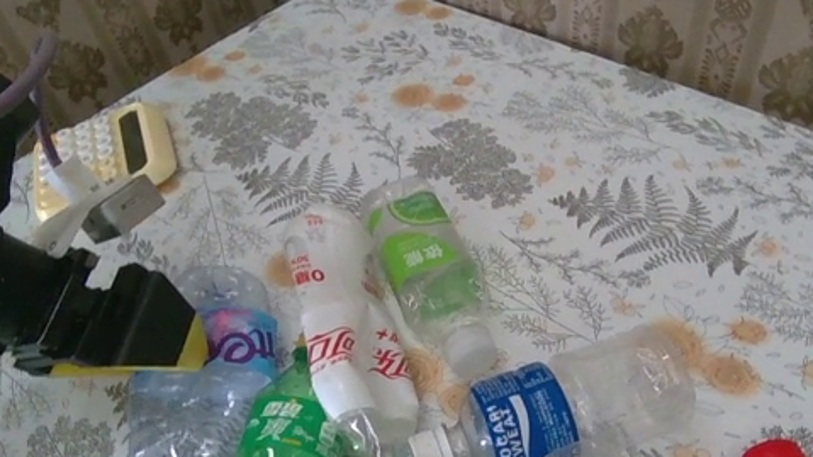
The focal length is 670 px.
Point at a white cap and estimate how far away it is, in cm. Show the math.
Position in the image: (470, 352)
Endpoints: (446, 363), (493, 339)
Size in the image = sqrt((493 - 446)^2 + (363 - 339)^2) = 53 px
Actual size ≈ 3.3 cm
Depth = focal length * actual size / size in the image = 670 * 3.3 / 53 = 41.7 cm
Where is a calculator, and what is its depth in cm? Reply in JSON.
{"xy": [119, 143], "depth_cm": 63.6}
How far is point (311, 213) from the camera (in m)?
0.480
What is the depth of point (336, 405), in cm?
37.4
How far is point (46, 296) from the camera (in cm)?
35.7
